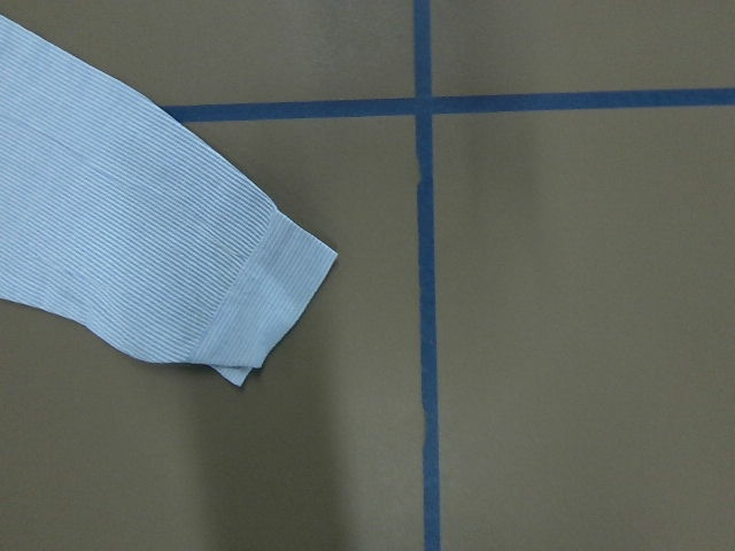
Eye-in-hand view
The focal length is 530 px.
> will need to grip the cuff @ x=271, y=292, how wide is it
A. 1.6 cm
B. 2.6 cm
C. 4.3 cm
D. 7.1 cm
C. 4.3 cm
> How far is the cuff @ x=271, y=292 from me, looking through this camera?
A. 103.0 cm
B. 31.9 cm
C. 17.7 cm
D. 57.3 cm
B. 31.9 cm
> Length of the cuff @ x=271, y=292 (longest side)?
A. 96.5 cm
B. 20.2 cm
C. 44.2 cm
D. 9.3 cm
D. 9.3 cm
